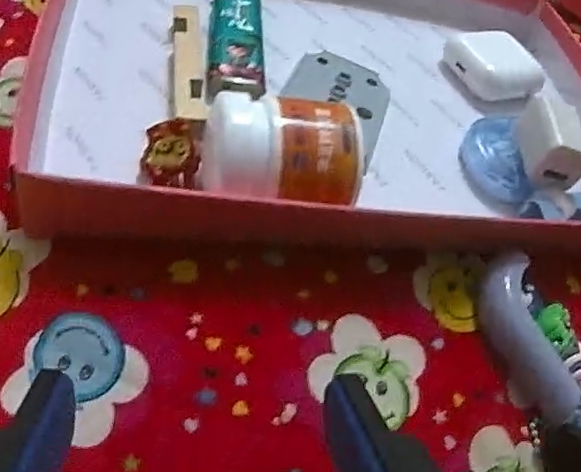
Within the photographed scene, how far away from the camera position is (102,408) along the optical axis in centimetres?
13.5

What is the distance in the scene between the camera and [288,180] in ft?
0.501

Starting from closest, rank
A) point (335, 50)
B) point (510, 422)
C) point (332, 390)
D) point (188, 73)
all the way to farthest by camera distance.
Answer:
1. point (332, 390)
2. point (510, 422)
3. point (188, 73)
4. point (335, 50)

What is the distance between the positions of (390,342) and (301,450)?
0.047 metres

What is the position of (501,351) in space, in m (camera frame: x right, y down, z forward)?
(0.074, 0.039, 0.174)

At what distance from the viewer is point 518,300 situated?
0.568ft

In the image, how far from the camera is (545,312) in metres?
0.177

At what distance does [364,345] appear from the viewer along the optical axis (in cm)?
16.8

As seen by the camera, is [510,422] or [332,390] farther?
[510,422]

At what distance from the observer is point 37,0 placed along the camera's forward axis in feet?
0.718

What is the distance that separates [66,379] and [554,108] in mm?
206

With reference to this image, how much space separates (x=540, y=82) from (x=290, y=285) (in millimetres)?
191

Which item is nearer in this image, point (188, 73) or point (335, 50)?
point (188, 73)

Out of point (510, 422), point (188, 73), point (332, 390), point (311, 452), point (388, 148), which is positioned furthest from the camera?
point (388, 148)

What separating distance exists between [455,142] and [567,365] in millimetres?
110

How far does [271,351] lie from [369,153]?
3.68 inches

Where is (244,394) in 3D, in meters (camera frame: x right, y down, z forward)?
(-0.012, 0.045, 0.149)

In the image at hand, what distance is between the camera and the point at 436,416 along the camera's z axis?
0.524ft

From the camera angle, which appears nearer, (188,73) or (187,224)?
(187,224)

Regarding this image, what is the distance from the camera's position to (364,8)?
28.3 centimetres

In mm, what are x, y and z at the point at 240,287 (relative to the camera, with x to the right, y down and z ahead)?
(-15, 16, 168)

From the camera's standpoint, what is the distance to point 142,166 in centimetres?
17.4

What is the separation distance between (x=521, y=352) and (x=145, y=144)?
14.9cm
